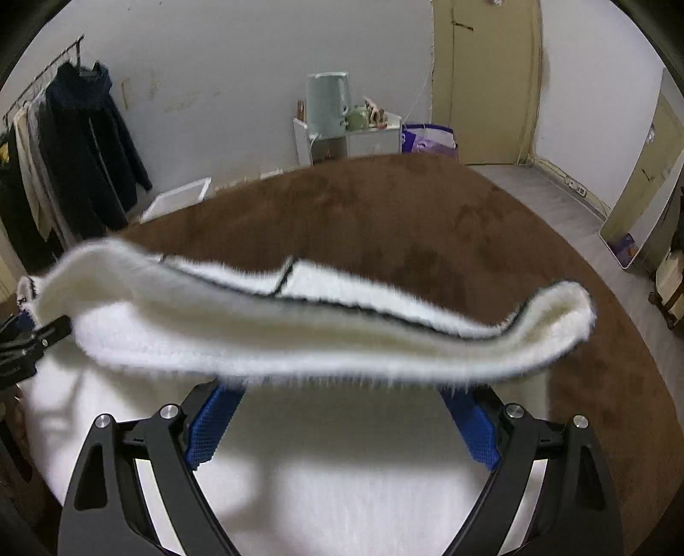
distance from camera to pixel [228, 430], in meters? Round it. The z-distance from the camera to pixel [228, 430] is 0.16 meters.
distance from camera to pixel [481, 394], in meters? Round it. Pixel [481, 394] sits 0.08 meters from the camera.
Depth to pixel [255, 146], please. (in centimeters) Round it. The camera is separated from pixel [255, 146] by 110 centimeters.
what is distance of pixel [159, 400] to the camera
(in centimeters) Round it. The camera is separated from pixel [159, 400] by 18 centimeters.
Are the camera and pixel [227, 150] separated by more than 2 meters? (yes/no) no
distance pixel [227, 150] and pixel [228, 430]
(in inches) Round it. The 3D distance between pixel [227, 150] and pixel [228, 430] comes to 50 inches.
